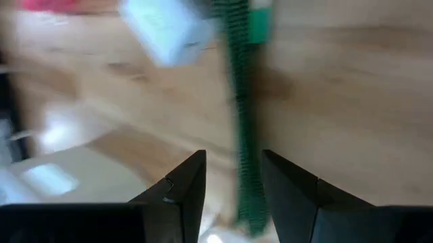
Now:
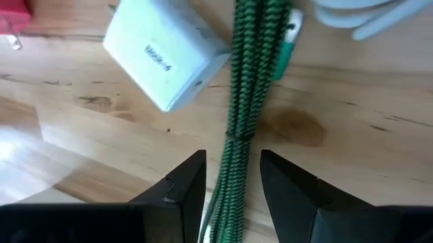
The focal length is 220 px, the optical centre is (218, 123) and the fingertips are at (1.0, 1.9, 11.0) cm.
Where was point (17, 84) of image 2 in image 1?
[64, 56]
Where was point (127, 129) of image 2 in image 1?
[144, 91]
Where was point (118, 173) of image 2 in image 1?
[139, 130]
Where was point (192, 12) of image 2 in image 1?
out of view
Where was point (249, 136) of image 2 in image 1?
[243, 95]
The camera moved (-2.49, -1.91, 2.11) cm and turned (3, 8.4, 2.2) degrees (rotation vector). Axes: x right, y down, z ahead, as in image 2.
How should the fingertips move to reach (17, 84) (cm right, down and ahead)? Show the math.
Same point in image 1: (64, 56)
Lens distortion: small
Without the rotation = (64, 56) rotated by (-3, -8.4, -2.2) degrees = (10, 68)
Shift in y = 68 − 84 = -16 px
Pixels from centre = 68 − 123 = -55 px
Depth = (focal length × move down − pixels from centre × move ahead) ÷ shift = (220 × (-1.91) − (-55) × 2.11) ÷ (-16) = (-420.2 − (-116.05)) ÷ (-16) = -304.15 ÷ (-16) = 19.0 cm
Right of the camera ≈ -17.6 cm
Down from the camera ≈ -3.4 cm
Offset = (right, down, depth) − fingertips = (-17.6, -3.4, 19.0) − (1.0, 1.9, 11.0) = (-18.6, -5.3, 8.0) cm
Between the fingers? no
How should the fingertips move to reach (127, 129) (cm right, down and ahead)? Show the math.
Same point in image 1: (144, 91)
Lens distortion: small
Without the rotation = (144, 91) rotated by (-3, -8.4, -2.2) degrees = (105, 105)
Shift in y = 105 − 129 = -24 px
Pixels from centre = 105 − 123 = -18 px
Depth = (focal length × move down − pixels from centre × move ahead) ÷ shift = (220 × (-1.91) − (-18) × 2.11) ÷ (-24) = (-420.2 − (-37.98)) ÷ (-24) = -382.22 ÷ (-24) = 15.9 cm
Right of the camera = (x − centre x) × depth ÷ focal length = (127 − 218) × 15.9 ÷ 220 = -6.6 cm
Down from the camera = (y − centre y) × depth ÷ focal length = (129 − 123) × 15.9 ÷ 220 = 0.4 cm
Offset = (right, down, depth) − fingertips = (-6.6, 0.4, 15.9) − (1.0, 1.9, 11.0) = (-7.6, -1.5, 4.9) cm
Between the fingers? no
